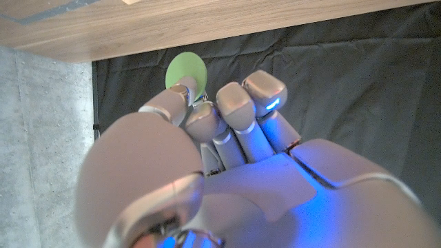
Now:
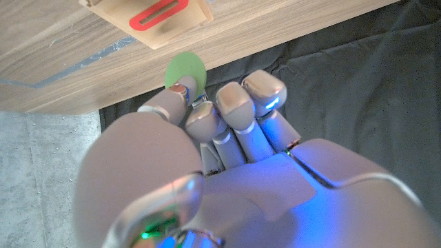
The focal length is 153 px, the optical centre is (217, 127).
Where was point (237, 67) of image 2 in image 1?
[232, 44]
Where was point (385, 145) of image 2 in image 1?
[356, 149]
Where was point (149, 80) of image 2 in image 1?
[141, 40]
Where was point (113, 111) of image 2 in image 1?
[105, 66]
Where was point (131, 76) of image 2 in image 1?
[122, 32]
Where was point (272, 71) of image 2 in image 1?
[266, 57]
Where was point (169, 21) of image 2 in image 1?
out of view
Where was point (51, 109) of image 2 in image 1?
[41, 50]
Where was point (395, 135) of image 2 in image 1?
[368, 142]
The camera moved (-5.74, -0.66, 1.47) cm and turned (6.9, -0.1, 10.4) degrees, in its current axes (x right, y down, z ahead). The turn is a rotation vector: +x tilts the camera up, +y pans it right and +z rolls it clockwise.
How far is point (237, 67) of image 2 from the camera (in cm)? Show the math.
In image 1: (232, 44)
Lens distortion: small, but non-square pixels can throw off triangulation
Depth ~ 52.5 cm
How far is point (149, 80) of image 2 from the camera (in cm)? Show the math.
In image 1: (141, 40)
Lens distortion: small, but non-square pixels can throw off triangulation
Depth ~ 49.8 cm
